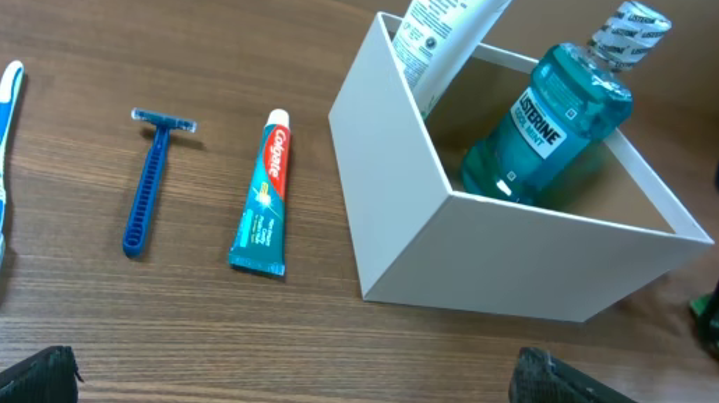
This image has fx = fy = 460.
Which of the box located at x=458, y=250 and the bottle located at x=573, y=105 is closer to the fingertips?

the box

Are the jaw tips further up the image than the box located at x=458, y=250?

no

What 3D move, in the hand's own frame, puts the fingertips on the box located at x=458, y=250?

89 mm to the right / 58 mm down / 143 mm forward

